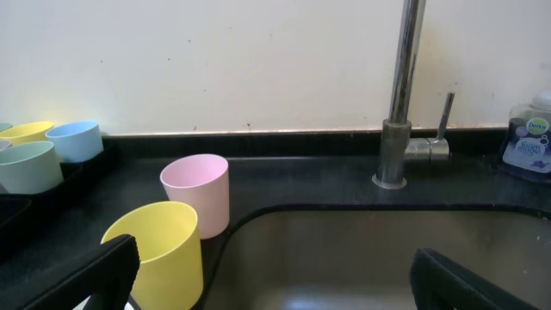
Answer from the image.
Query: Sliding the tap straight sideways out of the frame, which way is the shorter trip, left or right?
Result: right
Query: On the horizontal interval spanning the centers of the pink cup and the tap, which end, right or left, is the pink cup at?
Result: left
